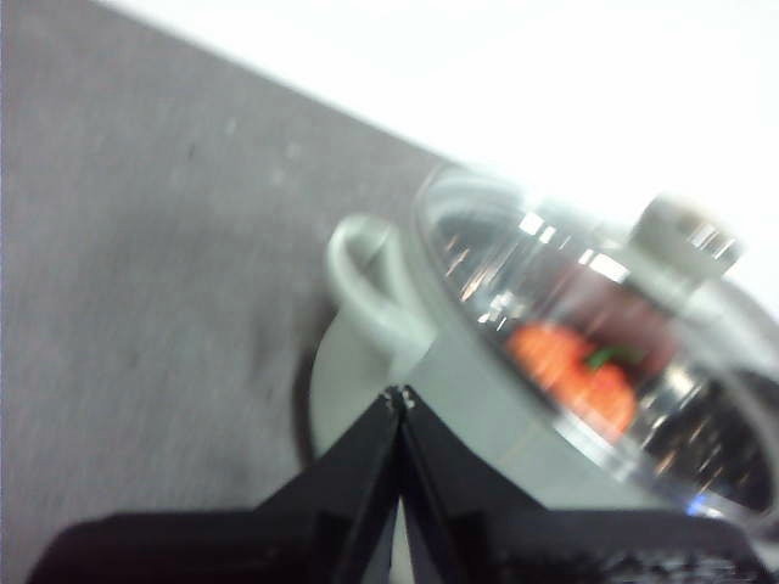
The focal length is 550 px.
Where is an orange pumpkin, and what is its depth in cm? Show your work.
Position in the image: (572, 371)
Endpoints: (518, 330), (632, 420)
Apparent span = √((632 - 518)² + (420 - 330)²) = 145 px
Physical span ≈ 7.3 cm
Depth = focal length · physical span / apparent span = 550 · 7.3 / 145 = 27.7 cm
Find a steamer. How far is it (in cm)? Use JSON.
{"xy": [402, 366], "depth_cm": 22.1}
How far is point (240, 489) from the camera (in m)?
0.26
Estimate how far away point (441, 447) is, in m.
0.10
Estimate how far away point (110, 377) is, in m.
0.28
